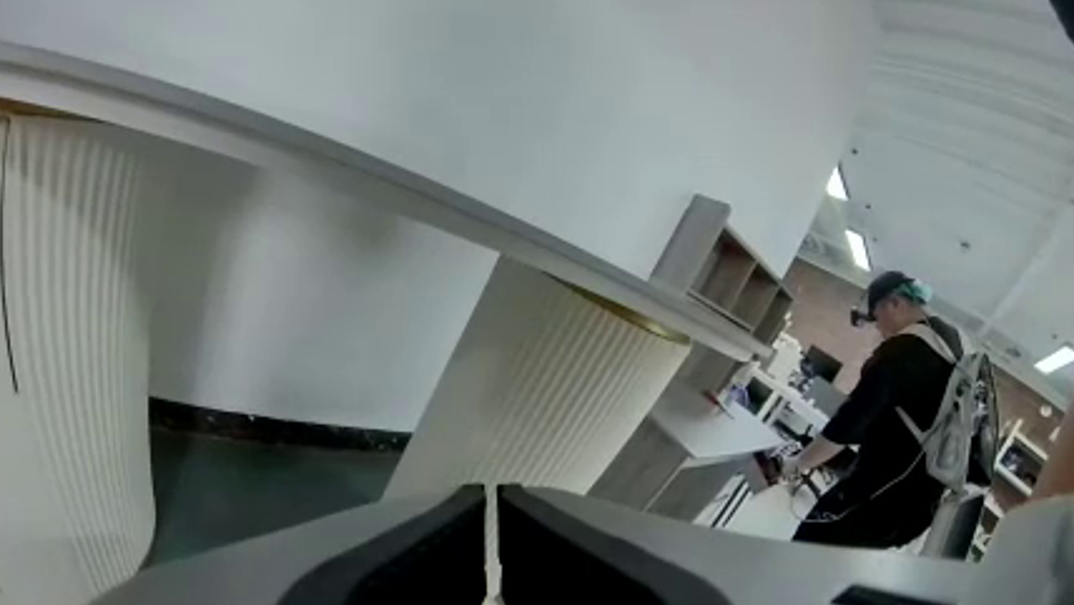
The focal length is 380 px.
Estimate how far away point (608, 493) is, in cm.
102.4
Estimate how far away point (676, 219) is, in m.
0.98
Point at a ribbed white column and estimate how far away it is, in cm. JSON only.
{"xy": [548, 382], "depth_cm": 40.7}
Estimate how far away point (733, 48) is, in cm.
80.4
